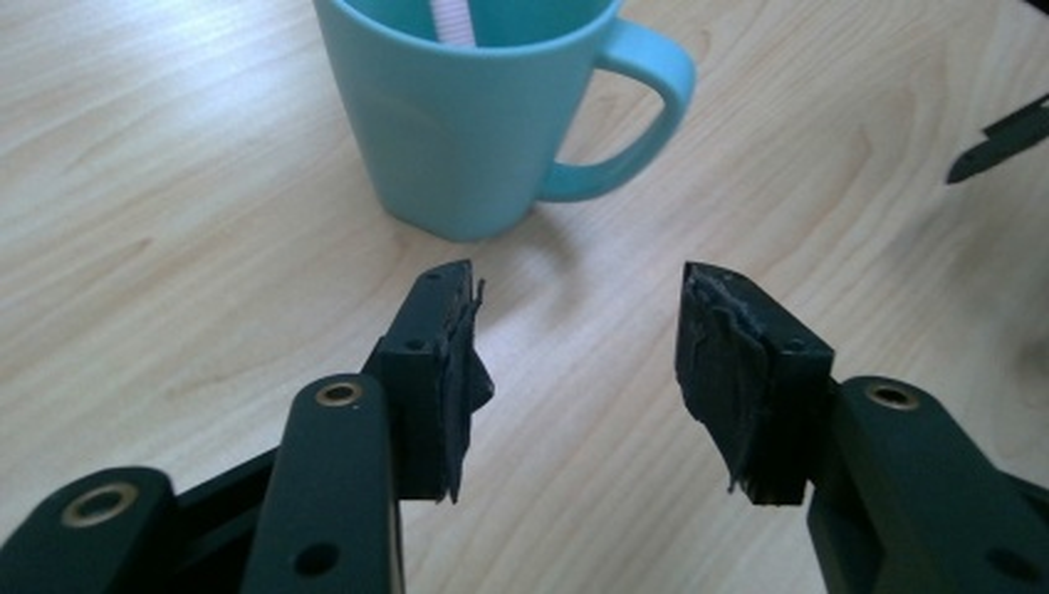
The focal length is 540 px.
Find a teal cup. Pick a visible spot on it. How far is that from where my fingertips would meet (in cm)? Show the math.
Where the fingertips would meet: at (570, 333), depth ~ 11.4 cm
Teal cup: at (461, 112), depth ~ 14.8 cm
Forward = object depth - fingertip depth = 14.8 - 11.4 = 3.4 cm
Right of the fingertips ~ -2.7 cm
Down from the fingertips ~ -5.8 cm
Straight-line distance = sqrt(forward**2 + right**2 + down**2) = sqrt(3.4**2 + (-2.7)**2 + (-5.8)**2) = 7.2 cm
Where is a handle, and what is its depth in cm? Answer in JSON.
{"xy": [642, 55], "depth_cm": 14.9}
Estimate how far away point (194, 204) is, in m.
0.21
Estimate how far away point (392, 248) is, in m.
0.21
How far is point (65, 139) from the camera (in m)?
0.21
